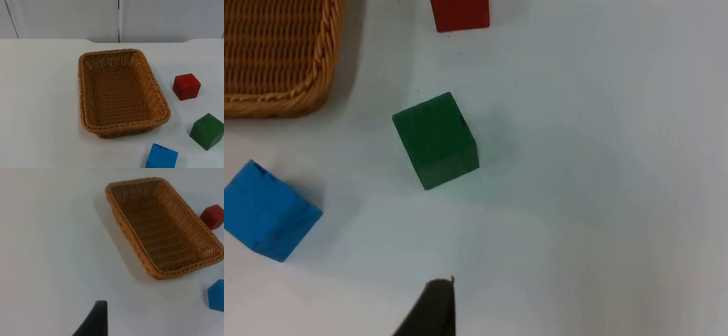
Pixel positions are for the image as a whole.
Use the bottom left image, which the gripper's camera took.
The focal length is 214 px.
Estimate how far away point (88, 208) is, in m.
0.58
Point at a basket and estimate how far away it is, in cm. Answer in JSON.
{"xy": [115, 210], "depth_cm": 50.2}
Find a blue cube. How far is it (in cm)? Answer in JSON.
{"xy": [217, 295], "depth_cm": 45.1}
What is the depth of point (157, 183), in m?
0.60
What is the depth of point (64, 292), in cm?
42.6
